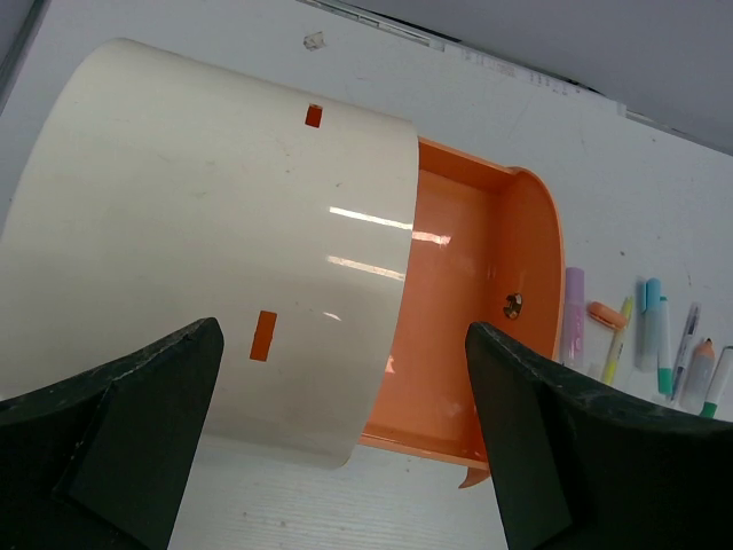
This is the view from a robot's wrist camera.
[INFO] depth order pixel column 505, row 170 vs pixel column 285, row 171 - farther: pixel column 505, row 170
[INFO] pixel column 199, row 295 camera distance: 0.188 m
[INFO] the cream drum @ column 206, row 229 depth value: 0.190 m
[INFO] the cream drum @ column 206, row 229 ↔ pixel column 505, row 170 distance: 0.204 m
